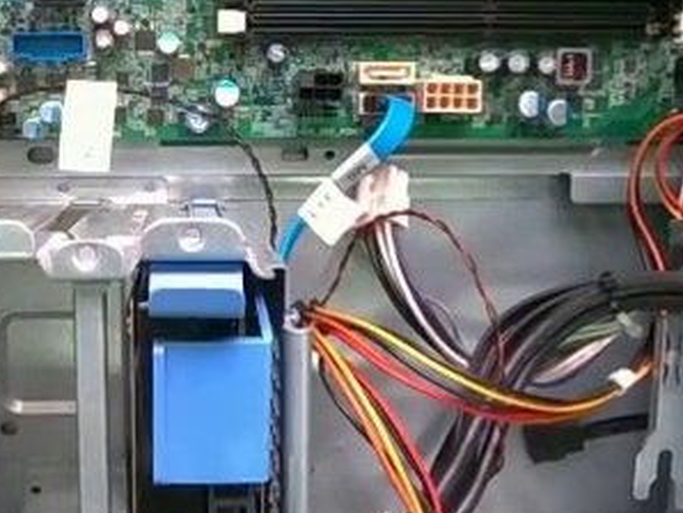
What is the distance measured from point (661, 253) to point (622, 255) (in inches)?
0.83

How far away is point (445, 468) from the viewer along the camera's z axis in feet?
0.867

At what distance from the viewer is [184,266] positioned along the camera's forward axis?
0.505 feet

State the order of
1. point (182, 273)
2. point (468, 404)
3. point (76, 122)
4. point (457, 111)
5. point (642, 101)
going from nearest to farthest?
point (182, 273) → point (76, 122) → point (468, 404) → point (457, 111) → point (642, 101)

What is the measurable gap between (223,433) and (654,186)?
20.4 centimetres

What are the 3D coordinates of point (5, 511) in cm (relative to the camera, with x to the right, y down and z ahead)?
(-11.8, 9.1, 30.6)

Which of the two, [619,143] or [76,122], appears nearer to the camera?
[76,122]

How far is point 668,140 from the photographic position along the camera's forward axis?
29.6 centimetres

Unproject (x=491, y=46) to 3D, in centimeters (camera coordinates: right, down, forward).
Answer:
(4.7, -6.7, 29.9)

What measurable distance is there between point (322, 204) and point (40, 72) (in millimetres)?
102

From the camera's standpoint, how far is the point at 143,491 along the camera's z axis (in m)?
0.161

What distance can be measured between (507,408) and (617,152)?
0.372ft

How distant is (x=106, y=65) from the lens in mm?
278

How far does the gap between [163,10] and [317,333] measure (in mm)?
111

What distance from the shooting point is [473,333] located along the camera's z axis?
1.064 ft

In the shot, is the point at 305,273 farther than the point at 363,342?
Yes

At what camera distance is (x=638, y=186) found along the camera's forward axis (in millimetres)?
302

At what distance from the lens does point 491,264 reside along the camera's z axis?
0.323 m

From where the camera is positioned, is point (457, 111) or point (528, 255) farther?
point (528, 255)

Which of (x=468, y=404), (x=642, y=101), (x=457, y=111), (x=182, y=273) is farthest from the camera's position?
(x=642, y=101)

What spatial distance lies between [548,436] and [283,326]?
195 millimetres

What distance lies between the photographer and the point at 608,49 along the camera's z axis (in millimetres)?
307

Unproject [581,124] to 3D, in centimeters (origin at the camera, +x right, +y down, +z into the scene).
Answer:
(7.7, -4.3, 31.0)
